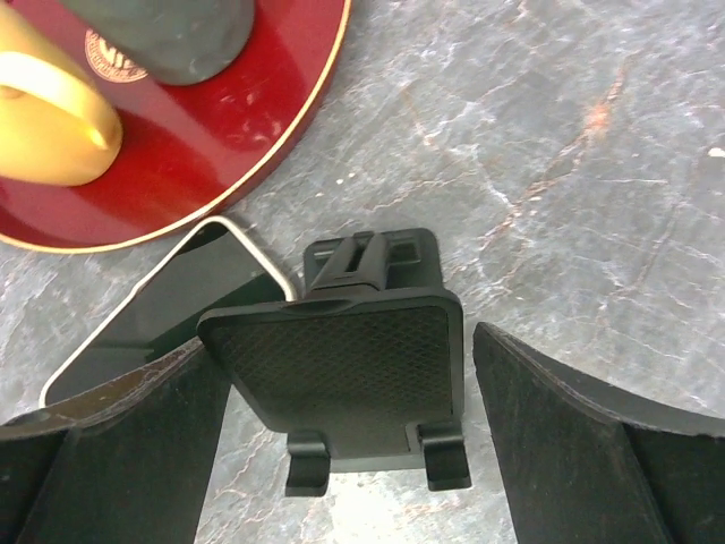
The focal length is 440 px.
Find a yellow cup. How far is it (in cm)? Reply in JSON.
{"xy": [61, 133], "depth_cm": 23.0}
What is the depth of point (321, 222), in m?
0.243
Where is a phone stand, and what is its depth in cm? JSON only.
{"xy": [351, 368], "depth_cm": 12.1}
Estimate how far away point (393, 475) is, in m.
0.214
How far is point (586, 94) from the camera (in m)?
0.225
